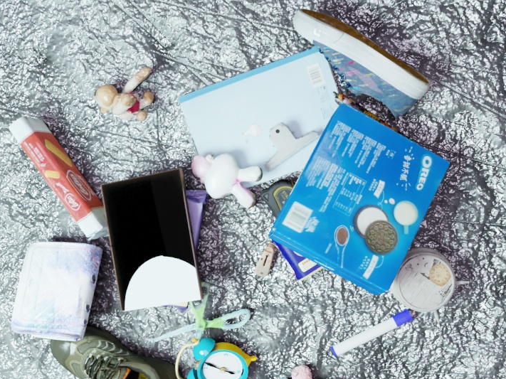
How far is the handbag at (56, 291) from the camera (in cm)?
107.7
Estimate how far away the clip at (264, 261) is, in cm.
108.8
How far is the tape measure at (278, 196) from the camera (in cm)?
106.6
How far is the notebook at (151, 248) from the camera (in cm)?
104.5
